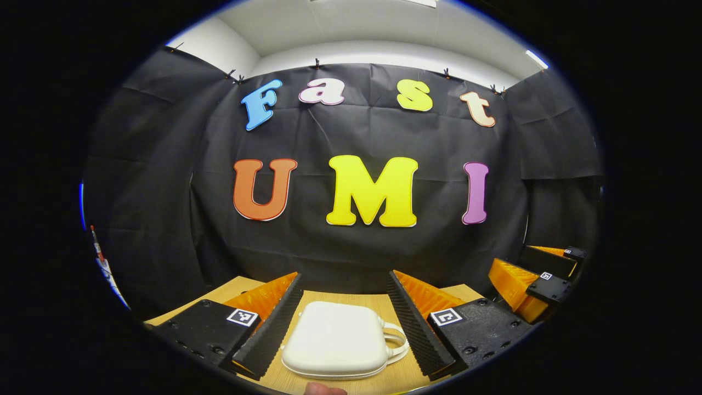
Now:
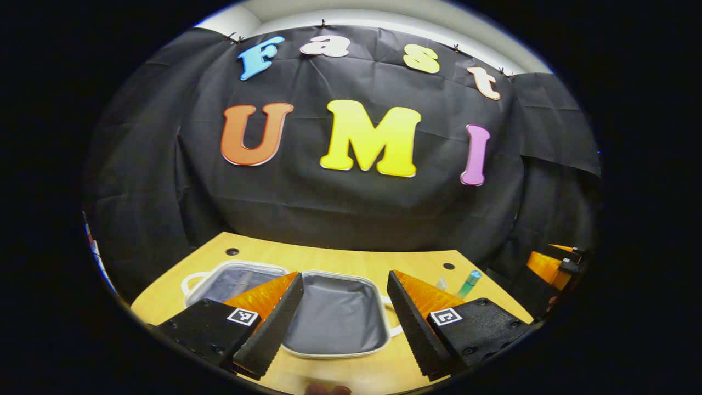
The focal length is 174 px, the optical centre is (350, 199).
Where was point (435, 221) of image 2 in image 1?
[439, 263]
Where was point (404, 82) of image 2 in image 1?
[399, 127]
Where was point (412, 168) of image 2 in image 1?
[413, 217]
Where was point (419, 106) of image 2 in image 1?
[415, 151]
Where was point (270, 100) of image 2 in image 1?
[275, 155]
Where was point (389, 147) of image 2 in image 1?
[389, 200]
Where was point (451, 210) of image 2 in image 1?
[455, 251]
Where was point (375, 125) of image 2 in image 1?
[374, 180]
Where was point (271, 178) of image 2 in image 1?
[281, 231]
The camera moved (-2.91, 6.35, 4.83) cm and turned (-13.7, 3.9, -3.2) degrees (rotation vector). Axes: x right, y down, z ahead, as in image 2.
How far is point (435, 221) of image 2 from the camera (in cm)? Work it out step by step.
Same point in image 1: (439, 263)
Lens distortion: too large to triangulate
Depth by eye ≈ 62.4 cm
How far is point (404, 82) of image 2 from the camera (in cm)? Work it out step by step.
Same point in image 1: (399, 127)
Lens distortion: too large to triangulate
Depth by eye ≈ 50.4 cm
